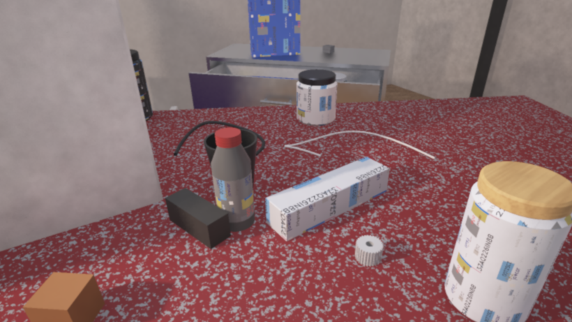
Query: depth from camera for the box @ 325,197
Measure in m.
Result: 0.45
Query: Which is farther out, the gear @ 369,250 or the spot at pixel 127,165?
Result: spot at pixel 127,165
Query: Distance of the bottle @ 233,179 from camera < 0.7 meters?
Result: Yes
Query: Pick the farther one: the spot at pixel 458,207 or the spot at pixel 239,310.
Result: spot at pixel 458,207
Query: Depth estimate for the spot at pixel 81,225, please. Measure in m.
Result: 0.47
